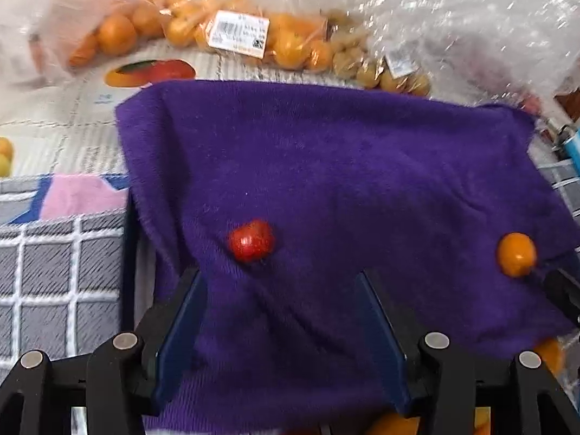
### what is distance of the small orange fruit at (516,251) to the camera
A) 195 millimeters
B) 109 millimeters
A

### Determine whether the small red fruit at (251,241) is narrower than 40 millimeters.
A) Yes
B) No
A

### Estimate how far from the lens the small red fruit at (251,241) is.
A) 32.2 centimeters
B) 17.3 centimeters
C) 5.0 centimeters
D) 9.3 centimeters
B

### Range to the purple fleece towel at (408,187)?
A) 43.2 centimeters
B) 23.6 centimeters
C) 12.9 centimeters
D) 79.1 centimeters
B

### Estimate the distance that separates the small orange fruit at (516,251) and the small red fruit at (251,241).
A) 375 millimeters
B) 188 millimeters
B

